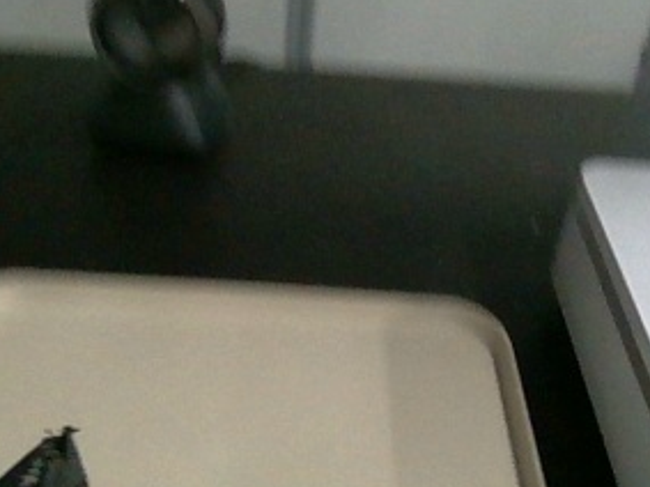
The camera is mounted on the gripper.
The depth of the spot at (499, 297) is 21.6 inches.
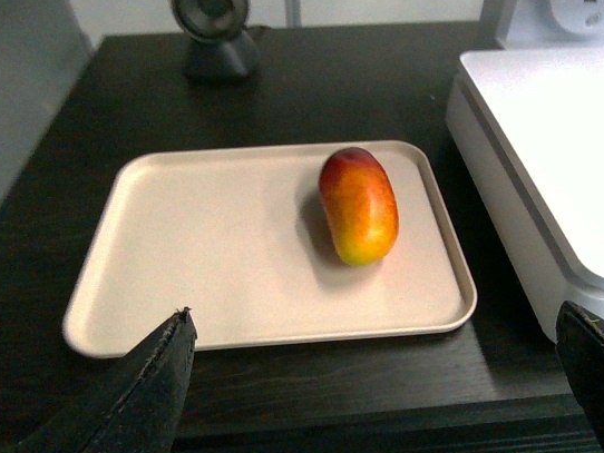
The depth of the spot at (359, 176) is 13.9 inches.
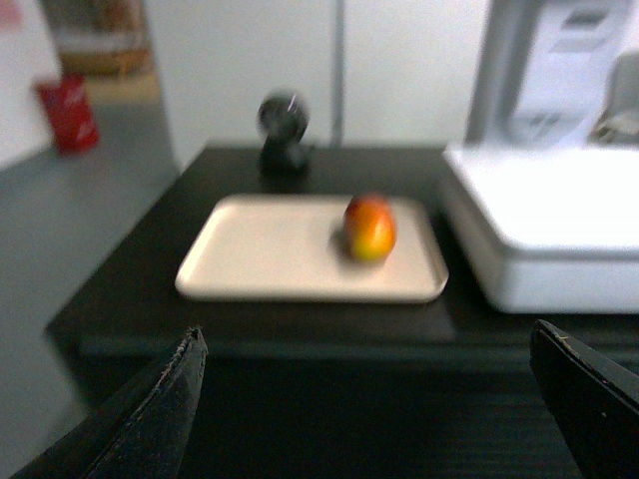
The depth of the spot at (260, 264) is 19.2 inches.
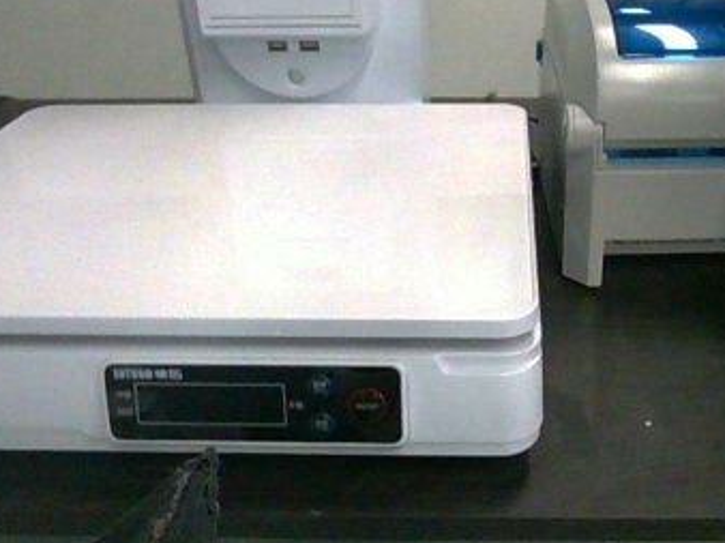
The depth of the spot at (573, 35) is 20.6 inches.
